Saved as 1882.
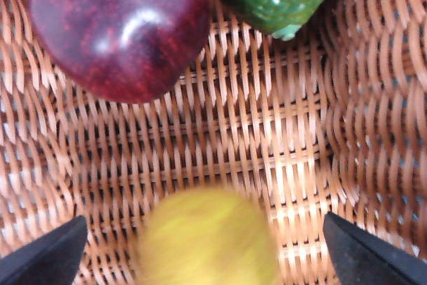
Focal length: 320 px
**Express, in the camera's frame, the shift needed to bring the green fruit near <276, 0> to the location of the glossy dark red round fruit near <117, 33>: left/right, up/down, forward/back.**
left 0.051 m, down 0.014 m, back 0.009 m

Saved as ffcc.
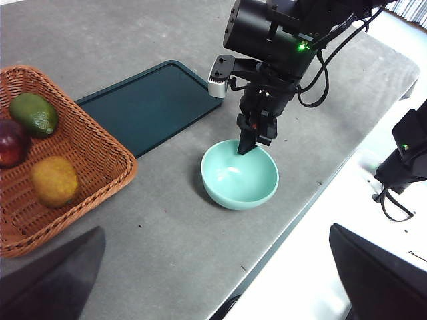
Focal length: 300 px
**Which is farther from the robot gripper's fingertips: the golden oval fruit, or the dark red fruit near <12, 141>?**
the dark red fruit

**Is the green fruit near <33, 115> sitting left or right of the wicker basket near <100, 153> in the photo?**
left

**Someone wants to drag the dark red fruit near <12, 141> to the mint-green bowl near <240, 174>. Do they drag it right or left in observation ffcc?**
right

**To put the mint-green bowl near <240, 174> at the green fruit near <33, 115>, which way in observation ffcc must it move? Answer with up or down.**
up

